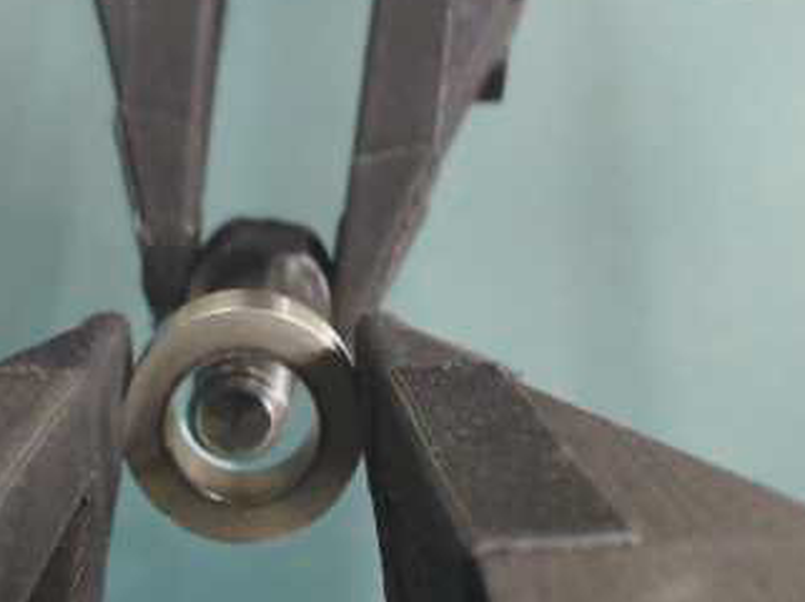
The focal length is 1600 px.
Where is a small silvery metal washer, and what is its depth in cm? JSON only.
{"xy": [219, 500], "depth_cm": 15.9}
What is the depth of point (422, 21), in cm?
18.1
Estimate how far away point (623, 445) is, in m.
0.105
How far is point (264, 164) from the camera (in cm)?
35.7
